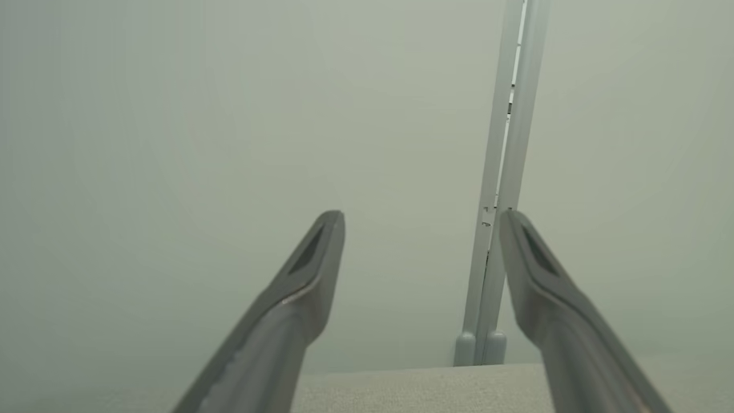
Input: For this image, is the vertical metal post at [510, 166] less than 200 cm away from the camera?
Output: Yes.
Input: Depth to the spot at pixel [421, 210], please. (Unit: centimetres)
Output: 68.6 cm.
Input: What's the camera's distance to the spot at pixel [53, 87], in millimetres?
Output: 589 mm.
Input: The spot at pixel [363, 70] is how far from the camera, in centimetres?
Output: 61.9 cm.
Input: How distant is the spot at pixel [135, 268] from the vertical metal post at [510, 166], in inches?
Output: 25.8 in.
